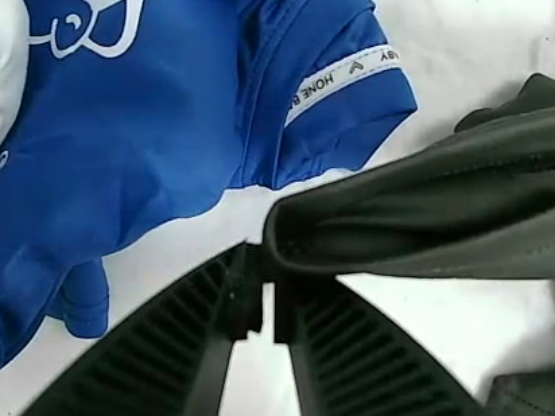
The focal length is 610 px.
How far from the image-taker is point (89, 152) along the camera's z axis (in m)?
0.201

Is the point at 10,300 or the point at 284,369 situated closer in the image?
the point at 10,300

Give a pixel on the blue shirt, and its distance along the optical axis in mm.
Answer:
[144,84], 196 mm

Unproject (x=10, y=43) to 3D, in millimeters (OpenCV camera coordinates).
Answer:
(-85, -52, 193)

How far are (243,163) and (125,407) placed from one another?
0.154 meters

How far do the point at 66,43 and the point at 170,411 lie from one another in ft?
0.518

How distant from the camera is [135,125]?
198mm

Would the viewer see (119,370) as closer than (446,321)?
Yes

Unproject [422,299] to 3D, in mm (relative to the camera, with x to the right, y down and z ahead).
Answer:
(62, 39, 261)

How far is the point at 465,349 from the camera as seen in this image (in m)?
0.261

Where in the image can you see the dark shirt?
(497, 193)

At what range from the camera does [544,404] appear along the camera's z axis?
240 mm

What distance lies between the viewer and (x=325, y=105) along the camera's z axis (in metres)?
0.235

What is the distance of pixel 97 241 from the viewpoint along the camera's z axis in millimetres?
213

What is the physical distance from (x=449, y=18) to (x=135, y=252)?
0.550ft

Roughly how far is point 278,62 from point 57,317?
150mm

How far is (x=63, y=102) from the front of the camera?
0.204m

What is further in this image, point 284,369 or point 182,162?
point 284,369

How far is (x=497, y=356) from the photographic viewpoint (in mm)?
260
